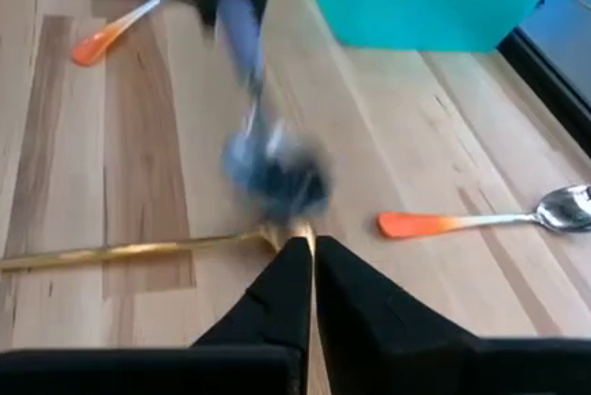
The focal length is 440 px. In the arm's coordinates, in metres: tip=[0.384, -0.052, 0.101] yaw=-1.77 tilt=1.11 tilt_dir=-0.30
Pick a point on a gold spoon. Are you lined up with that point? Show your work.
Gold spoon: at (191, 245)
Where the gripper would land, going straight down: (247, 392)
Offset right in the image ≈ -0.032 m
Offset up in the image ≈ 0.069 m
Image right, in the arm's axes = (cos(yaw), sin(yaw)) = (cos(-1.77), sin(-1.77)) = (-0.198, -0.980)
Image up, in the arm's axes = (-sin(yaw), cos(yaw)) = (0.980, -0.198)
Move = offset right * image right + offset up * image up = -0.032 * (-0.198, -0.980) + 0.069 * (0.980, -0.198) = (0.074, 0.018) m
Goal = tip + move = (0.384, -0.052) + (0.074, 0.018) = (0.458, -0.034) m
Distance to move = sqrt(0.074^2 + 0.018^2) = 0.076 m
Lined up (within 0.02 m)? 0.076 >= 0.02, so no
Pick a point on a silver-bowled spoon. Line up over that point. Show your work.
Silver-bowled spoon: at (578, 208)
Where the gripper would land, going straight down: (247, 392)
Offset right in the image ≈ 0.210 m
Offset up in the image ≈ 0.118 m
Image right, in the arm's axes = (cos(yaw), sin(yaw)) = (cos(-1.77), sin(-1.77)) = (-0.198, -0.980)
Image up, in the arm's axes = (-sin(yaw), cos(yaw)) = (0.980, -0.198)
Move = offset right * image right + offset up * image up = 0.210 * (-0.198, -0.980) + 0.118 * (0.980, -0.198) = (0.074, -0.229) m
Goal = tip + move = (0.384, -0.052) + (0.074, -0.229) = (0.458, -0.281) m
Distance to move = sqrt(0.074^2 + (-0.229)^2) = 0.241 m
Already lined up (within 0.02 m)? 0.241 >= 0.02, so no
